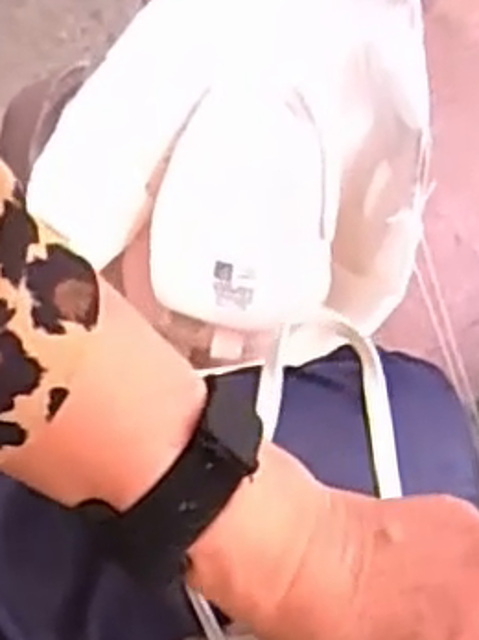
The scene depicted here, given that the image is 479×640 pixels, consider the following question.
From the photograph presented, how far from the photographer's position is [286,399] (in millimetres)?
459

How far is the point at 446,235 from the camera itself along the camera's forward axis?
0.98 metres

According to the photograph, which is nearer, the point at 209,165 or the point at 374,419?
the point at 374,419

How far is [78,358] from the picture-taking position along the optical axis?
0.985ft

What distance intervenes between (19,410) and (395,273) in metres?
0.29

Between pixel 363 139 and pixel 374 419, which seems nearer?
pixel 374 419

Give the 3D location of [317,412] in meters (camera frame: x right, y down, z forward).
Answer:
(0.032, 0.037, 0.455)

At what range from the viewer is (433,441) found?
18.79 inches

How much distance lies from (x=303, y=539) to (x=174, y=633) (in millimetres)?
136

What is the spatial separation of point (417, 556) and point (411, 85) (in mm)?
261

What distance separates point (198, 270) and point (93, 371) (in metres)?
0.27

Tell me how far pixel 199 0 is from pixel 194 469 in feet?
0.88

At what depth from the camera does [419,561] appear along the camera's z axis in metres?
0.34

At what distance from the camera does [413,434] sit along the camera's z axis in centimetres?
48.1

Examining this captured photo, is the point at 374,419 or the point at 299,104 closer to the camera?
the point at 374,419

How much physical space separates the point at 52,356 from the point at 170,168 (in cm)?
27.5

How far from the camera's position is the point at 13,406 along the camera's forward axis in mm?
296

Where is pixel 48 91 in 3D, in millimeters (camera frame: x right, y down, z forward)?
(-93, -110, 574)

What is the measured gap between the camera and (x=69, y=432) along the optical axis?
0.30 meters

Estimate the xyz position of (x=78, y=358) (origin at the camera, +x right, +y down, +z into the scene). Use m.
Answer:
(-0.043, 0.010, 0.300)

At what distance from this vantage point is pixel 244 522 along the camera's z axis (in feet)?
1.06
